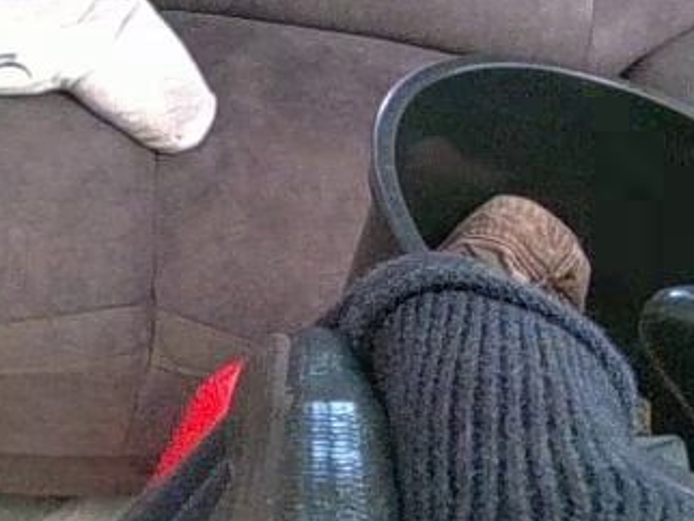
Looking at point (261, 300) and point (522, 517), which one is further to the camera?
point (261, 300)

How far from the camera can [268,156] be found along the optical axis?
31.16 inches

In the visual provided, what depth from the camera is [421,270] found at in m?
0.081

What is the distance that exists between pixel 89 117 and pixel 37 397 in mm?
246

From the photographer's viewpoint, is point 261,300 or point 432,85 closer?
point 432,85

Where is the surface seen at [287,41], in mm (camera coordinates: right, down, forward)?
(-65, -234, 946)

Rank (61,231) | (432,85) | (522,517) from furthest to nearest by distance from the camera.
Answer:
(61,231) → (432,85) → (522,517)

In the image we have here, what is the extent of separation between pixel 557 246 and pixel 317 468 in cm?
51.9

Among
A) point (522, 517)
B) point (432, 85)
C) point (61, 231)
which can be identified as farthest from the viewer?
point (61, 231)

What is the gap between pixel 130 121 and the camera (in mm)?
758

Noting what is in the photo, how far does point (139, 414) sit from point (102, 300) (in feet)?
0.345

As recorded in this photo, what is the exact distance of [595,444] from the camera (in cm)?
6.3

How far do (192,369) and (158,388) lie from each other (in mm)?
33

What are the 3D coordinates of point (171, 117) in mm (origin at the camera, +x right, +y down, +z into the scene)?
(-155, -125, 766)

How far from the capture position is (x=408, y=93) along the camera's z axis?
428 mm

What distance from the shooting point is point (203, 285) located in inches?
27.54

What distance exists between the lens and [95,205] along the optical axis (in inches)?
27.46

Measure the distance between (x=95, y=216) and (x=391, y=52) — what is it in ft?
1.440

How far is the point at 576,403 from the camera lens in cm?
6.7

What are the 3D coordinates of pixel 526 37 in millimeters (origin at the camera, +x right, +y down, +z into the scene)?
(218, -270, 1077)

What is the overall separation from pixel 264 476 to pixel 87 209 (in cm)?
66.2

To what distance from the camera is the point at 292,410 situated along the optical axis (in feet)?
0.225
